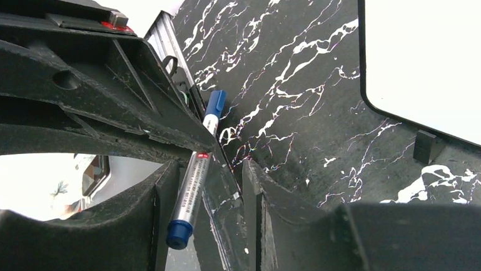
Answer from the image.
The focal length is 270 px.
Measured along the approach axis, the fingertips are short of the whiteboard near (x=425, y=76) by 7.4 cm.
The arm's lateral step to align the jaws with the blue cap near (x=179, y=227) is 1.1 cm to the left.
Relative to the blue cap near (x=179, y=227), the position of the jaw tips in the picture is higher.
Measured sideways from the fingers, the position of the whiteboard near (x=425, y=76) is 15.7 cm to the right.
